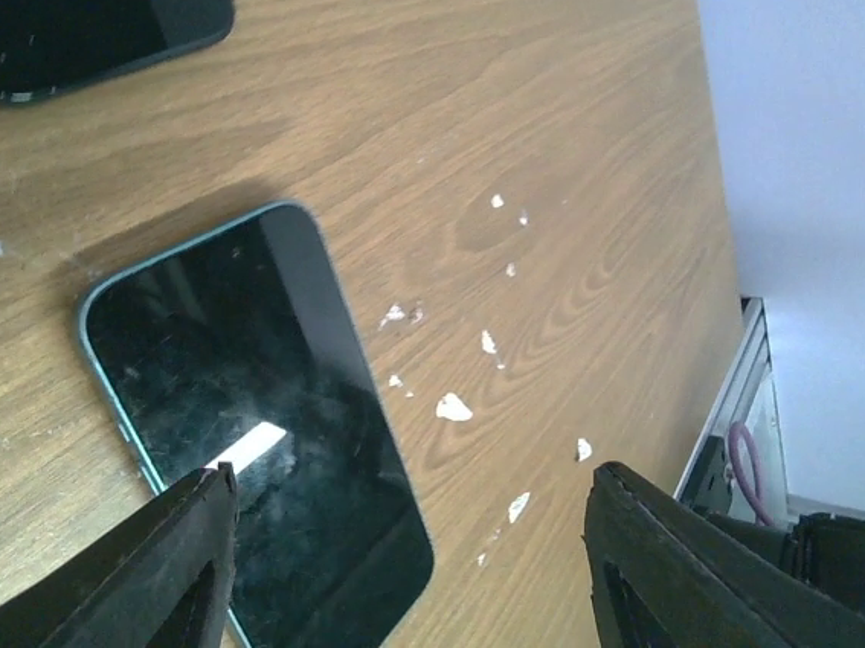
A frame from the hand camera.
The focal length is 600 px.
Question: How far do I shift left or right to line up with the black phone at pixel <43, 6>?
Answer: left by 3.0 inches

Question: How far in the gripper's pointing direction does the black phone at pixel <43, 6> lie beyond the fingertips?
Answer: 2.7 inches

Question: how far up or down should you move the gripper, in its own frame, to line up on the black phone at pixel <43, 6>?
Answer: up by 2.8 inches

